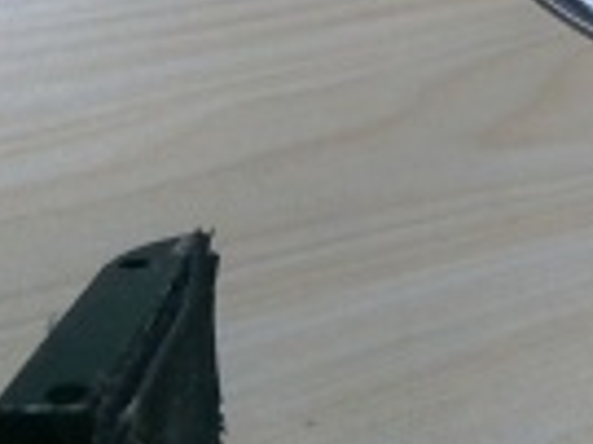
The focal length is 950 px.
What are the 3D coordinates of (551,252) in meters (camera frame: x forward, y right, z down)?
(0.218, 0.060, 0.007)

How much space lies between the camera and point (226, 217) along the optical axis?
0.700 feet

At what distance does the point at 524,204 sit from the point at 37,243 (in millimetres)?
111

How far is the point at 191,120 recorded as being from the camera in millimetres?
230

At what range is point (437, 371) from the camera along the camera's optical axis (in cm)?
19.6

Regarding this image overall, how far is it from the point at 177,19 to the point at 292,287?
8.6cm

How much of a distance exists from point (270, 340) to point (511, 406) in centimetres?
5.1

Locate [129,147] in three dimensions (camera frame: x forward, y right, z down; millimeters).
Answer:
(222, -37, -17)

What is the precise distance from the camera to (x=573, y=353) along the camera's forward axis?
202mm

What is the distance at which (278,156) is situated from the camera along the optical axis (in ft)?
0.743

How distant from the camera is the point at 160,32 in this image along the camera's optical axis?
247 mm

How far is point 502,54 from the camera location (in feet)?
0.849

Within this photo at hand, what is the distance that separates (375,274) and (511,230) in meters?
0.037

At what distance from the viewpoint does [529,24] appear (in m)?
0.268

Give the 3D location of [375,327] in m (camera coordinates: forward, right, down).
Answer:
(0.201, 0.017, 0.022)

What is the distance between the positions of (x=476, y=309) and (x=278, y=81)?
7.8 centimetres

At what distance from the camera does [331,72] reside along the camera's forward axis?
246 mm
